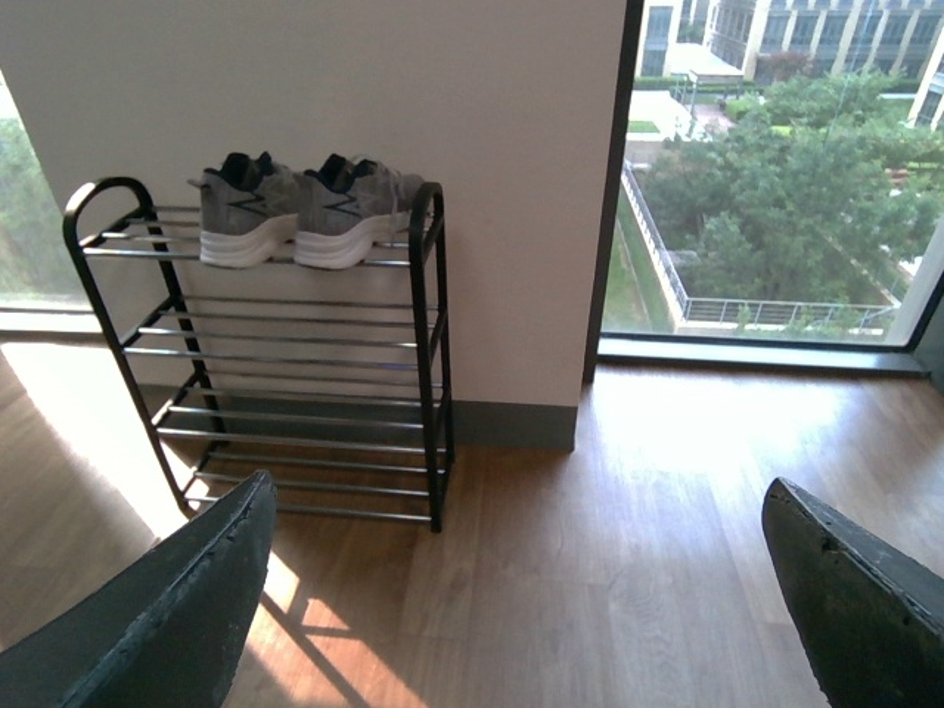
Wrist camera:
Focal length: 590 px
In the real world, how wide is the sneaker near (x=351, y=205)?
A. 13.0 cm
B. 8.6 cm
Answer:
A. 13.0 cm
